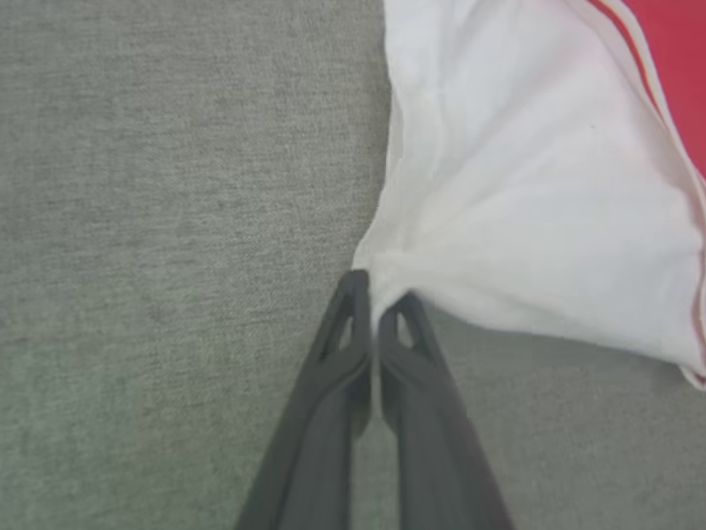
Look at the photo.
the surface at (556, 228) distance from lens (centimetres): 13.9
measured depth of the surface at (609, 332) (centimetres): 13.9
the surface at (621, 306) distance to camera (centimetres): 13.9
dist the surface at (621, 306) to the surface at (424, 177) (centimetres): 6.9
